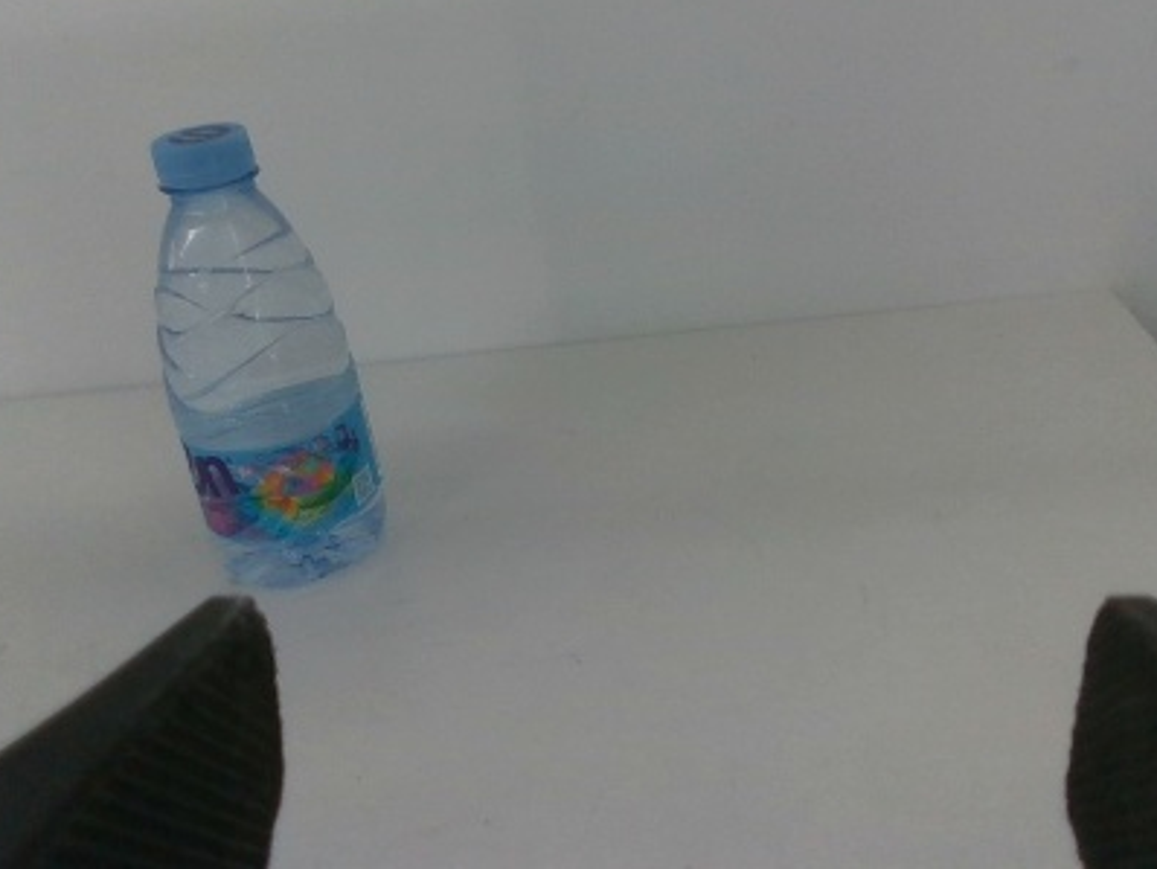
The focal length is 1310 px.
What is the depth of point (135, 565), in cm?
49.3
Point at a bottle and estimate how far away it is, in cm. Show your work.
Pixel: (263, 379)
Edge pixels: (184, 128), (320, 576)
Apparent size = sqrt((320 - 184)**2 + (576 - 128)**2) = 468 px
Actual size ~ 16.5 cm
Depth = focal length * actual size / apparent size = 1310 * 16.5 / 468 = 46.2 cm
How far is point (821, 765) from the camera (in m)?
0.37
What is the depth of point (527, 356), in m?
0.63
